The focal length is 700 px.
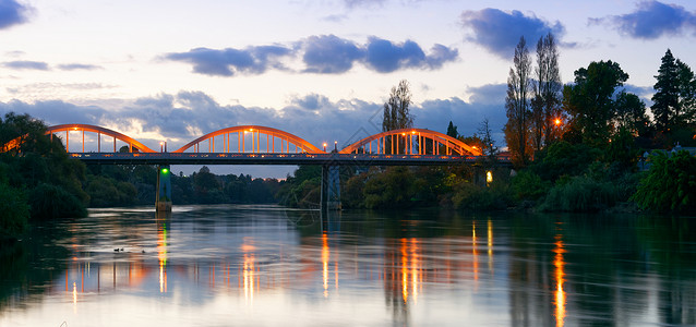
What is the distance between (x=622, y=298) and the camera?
14836 millimetres

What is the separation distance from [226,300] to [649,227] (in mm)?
34023

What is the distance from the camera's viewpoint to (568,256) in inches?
952

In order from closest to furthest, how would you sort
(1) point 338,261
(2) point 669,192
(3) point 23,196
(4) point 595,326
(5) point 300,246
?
1. (4) point 595,326
2. (1) point 338,261
3. (5) point 300,246
4. (3) point 23,196
5. (2) point 669,192

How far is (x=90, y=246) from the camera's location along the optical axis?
29.4 meters

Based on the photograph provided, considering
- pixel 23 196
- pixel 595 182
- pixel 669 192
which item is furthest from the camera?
pixel 595 182

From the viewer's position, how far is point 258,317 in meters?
13.0

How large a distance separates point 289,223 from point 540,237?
23865 mm

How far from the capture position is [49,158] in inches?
2721

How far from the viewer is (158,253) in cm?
2642

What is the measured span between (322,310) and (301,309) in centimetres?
43

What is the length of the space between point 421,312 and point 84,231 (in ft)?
106

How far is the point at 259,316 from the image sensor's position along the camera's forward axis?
1311 cm

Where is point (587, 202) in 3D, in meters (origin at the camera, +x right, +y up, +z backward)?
(23.34, -3.78, -68.25)

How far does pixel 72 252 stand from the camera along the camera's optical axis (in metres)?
26.6

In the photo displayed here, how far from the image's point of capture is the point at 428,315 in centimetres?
1307

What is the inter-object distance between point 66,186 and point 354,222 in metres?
31.2

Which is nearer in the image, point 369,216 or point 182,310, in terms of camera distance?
point 182,310

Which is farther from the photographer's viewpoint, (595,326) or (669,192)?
(669,192)

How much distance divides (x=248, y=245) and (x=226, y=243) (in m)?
1.86

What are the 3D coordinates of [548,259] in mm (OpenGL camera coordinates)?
(6608, -3187, -23109)

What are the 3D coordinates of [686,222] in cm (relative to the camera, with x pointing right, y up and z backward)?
(2211, -388, -4569)

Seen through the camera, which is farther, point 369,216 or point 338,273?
point 369,216
